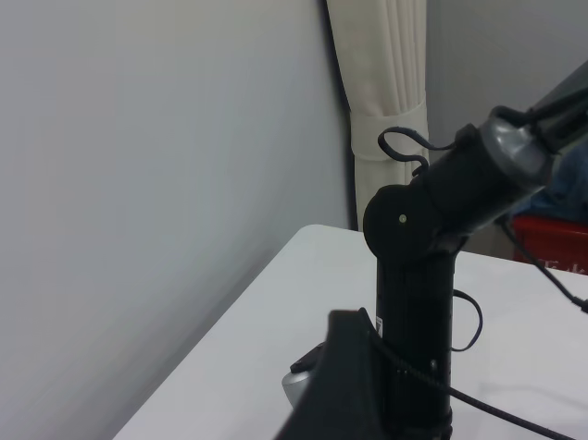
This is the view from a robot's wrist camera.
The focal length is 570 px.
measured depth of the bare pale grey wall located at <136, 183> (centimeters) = 89.1
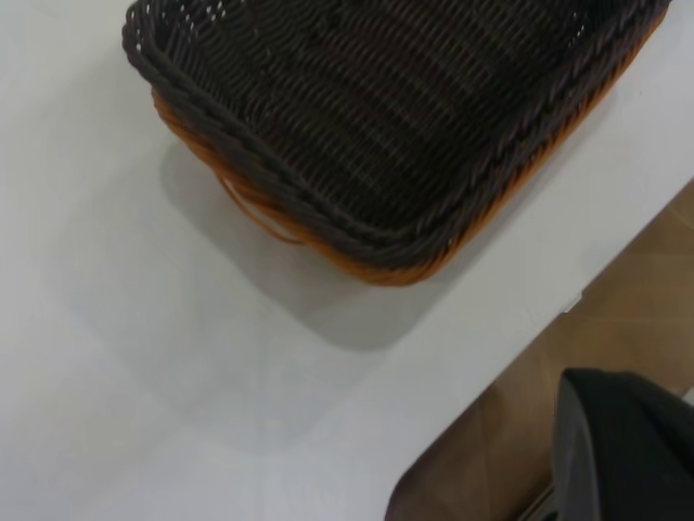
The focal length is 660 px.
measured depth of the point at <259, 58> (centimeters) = 46.3
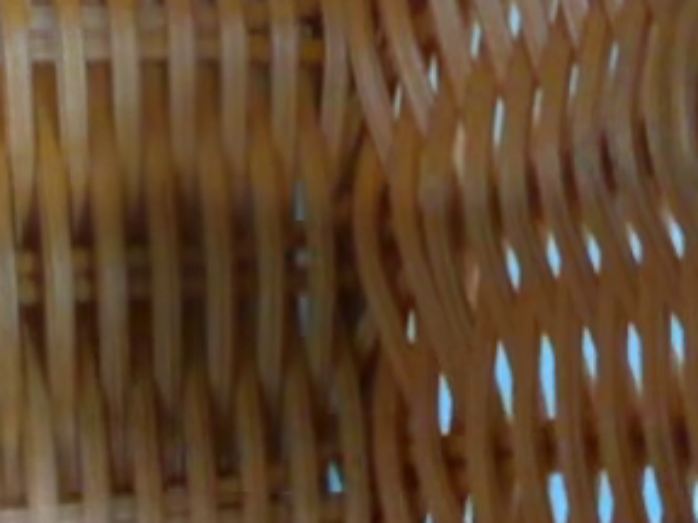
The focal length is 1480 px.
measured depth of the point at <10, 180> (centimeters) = 21.3
